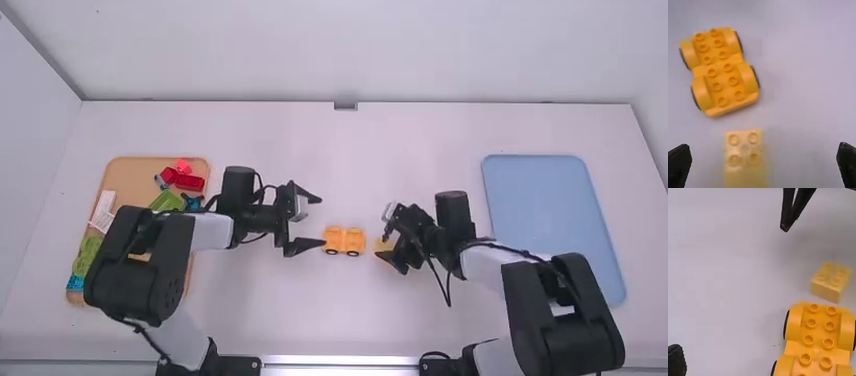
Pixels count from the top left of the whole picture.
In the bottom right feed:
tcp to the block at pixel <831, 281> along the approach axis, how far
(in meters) The along-axis distance from the fingertips to the block at pixel <831, 281> works out to 0.139 meters.
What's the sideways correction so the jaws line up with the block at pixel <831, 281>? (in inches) The left/right displacement of the block at pixel <831, 281> relative to the tool tip is 1.5 inches right.
